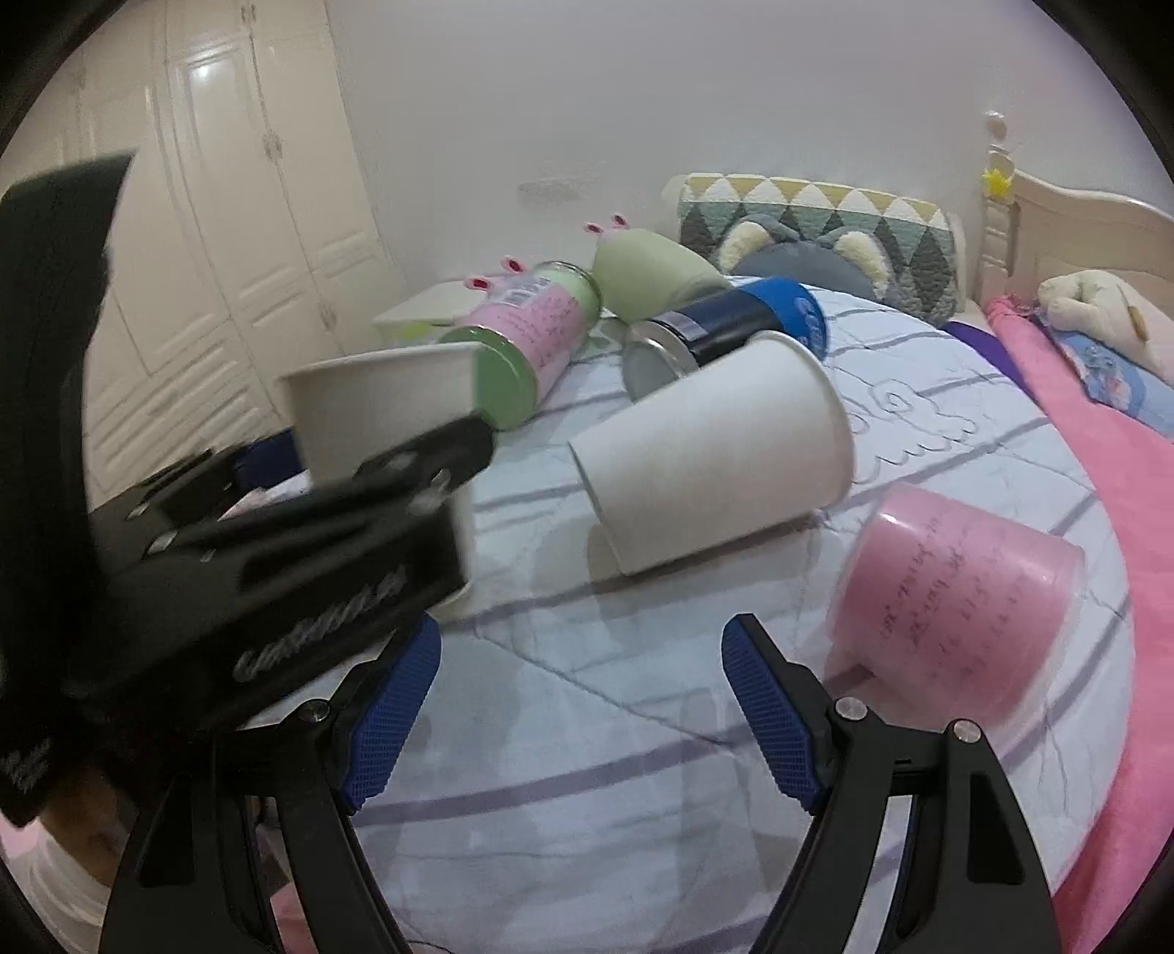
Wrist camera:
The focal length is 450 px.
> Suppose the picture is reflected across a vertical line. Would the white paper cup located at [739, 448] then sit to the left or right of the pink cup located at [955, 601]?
Right.
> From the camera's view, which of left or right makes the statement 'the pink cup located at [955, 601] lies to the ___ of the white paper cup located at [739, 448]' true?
Right.
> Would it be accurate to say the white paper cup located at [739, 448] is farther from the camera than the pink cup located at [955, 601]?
Yes.
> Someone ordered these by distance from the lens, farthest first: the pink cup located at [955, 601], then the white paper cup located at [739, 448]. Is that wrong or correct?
Wrong.
